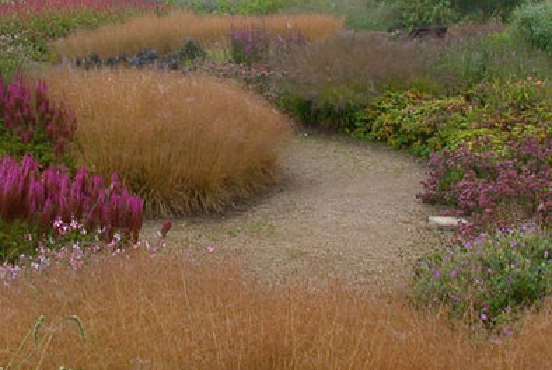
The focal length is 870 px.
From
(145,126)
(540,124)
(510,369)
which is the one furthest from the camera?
(540,124)

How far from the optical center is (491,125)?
8825mm

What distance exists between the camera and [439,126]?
29.9 feet

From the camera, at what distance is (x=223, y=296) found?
3.36 metres

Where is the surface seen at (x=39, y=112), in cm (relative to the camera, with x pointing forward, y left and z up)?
(741, 207, 63)

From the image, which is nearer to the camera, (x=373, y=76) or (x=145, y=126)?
(x=145, y=126)

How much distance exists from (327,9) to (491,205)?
13979 mm

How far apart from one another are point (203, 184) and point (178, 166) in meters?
0.26

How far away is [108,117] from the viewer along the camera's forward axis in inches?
272

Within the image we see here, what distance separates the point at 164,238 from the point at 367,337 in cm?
270

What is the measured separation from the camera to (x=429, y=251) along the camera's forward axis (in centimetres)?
571

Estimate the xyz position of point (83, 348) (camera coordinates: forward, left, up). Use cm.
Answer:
(284, 63, -53)

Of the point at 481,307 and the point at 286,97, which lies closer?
the point at 481,307

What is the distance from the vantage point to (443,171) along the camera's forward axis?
24.3ft

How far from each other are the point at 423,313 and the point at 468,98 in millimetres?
7008

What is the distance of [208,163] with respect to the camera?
688 centimetres

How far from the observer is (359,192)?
24.5ft

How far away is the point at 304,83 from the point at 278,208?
3.84 metres

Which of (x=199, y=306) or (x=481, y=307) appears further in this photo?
(x=481, y=307)

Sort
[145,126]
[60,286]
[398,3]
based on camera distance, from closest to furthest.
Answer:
[60,286]
[145,126]
[398,3]

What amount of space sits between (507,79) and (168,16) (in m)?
8.27

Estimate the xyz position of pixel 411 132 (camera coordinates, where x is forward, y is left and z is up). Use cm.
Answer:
(924, -141, 56)

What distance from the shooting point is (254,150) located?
7.41 meters
